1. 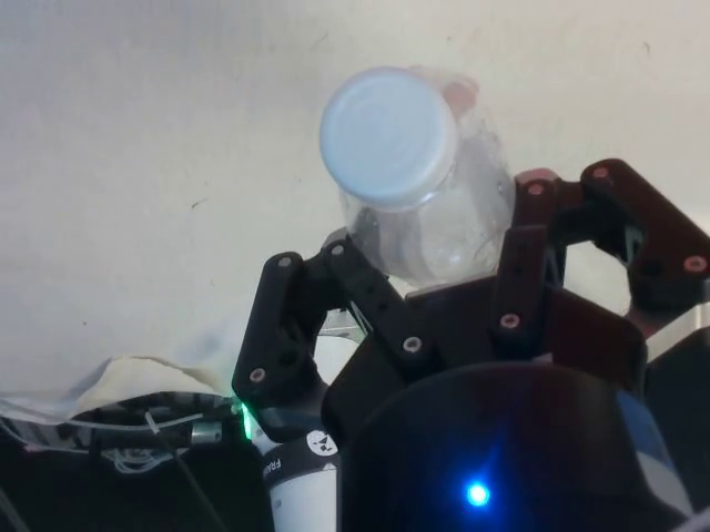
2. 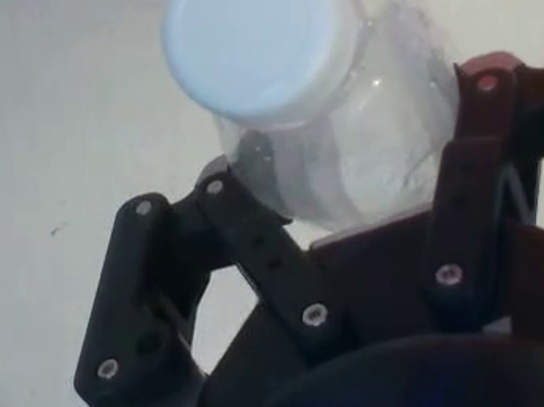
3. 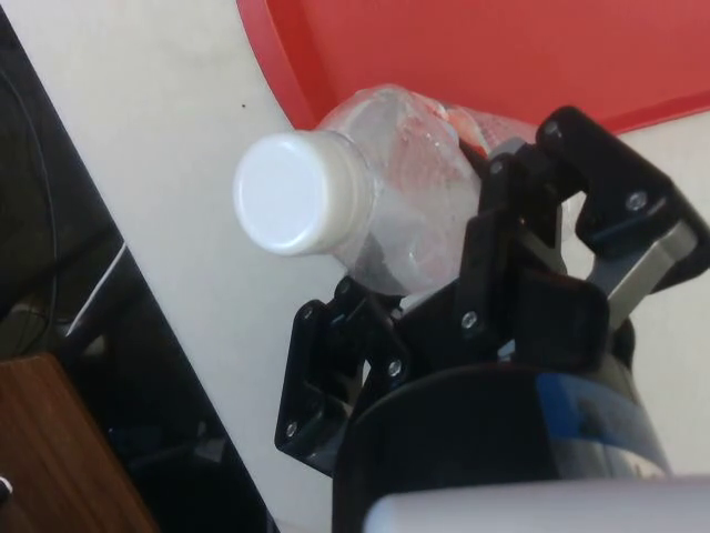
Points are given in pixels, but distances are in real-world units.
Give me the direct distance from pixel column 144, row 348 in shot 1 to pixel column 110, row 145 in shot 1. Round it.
About 32 cm
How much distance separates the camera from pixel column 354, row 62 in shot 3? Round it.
About 48 cm
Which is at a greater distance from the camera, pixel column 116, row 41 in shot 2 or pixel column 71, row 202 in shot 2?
Pixel column 71, row 202 in shot 2
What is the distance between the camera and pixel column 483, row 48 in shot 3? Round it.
About 46 cm
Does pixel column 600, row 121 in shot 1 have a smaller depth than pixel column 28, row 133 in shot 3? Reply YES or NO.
YES
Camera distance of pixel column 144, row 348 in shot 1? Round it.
About 72 cm
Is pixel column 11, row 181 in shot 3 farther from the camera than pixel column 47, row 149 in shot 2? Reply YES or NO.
YES
